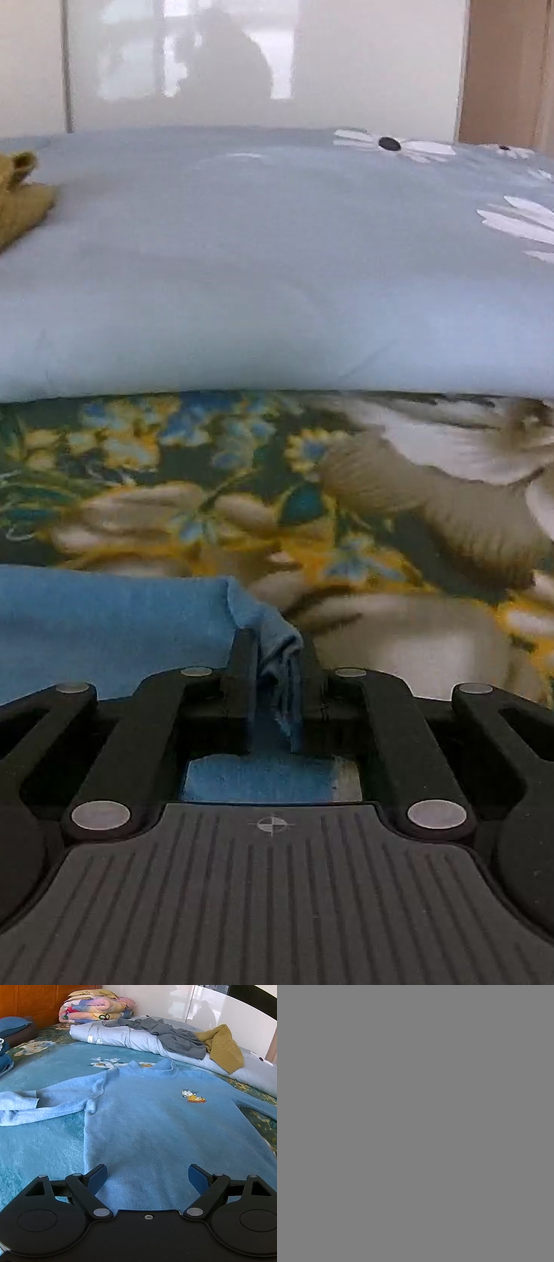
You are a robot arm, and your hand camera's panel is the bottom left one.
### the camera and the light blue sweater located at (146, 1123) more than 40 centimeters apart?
no

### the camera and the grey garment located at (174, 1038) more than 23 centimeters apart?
yes

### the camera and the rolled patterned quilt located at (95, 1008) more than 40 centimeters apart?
yes

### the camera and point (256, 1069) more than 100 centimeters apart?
no

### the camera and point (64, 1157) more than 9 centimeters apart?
yes

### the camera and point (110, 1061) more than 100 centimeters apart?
no

